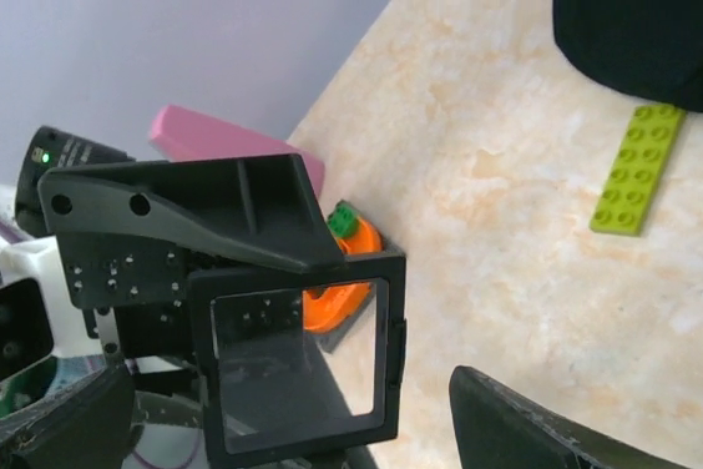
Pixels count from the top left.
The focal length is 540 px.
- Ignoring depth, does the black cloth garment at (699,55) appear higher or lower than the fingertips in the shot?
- higher
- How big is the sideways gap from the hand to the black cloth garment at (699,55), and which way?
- right by 25.5 cm
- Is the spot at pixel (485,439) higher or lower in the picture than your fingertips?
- lower
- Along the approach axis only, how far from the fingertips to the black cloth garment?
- around 25.5 cm
